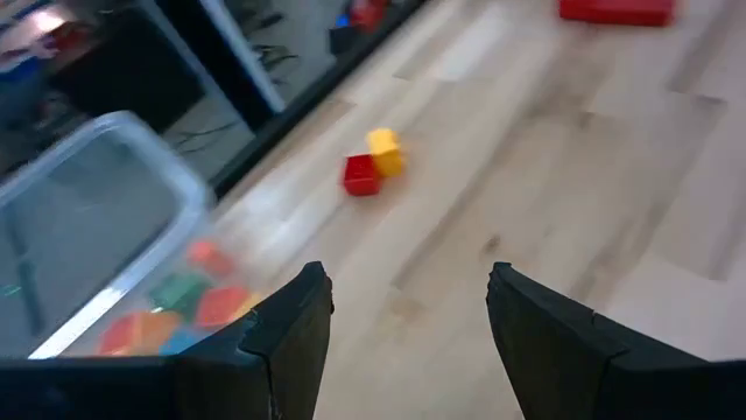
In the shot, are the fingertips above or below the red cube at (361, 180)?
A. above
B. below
B. below
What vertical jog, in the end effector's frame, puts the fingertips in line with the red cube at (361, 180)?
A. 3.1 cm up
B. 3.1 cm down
B. 3.1 cm down
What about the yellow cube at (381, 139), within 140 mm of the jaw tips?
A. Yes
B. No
B. No
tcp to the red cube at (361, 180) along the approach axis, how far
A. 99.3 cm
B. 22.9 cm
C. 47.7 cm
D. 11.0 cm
B. 22.9 cm
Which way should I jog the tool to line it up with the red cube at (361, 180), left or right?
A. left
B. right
A. left
